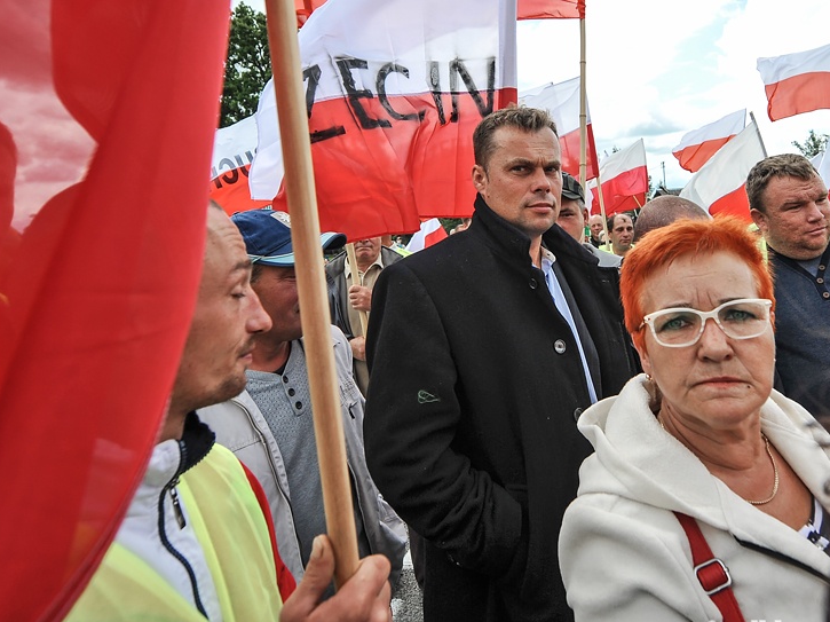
The blue baseball cap is at a depth of 1.80 m.
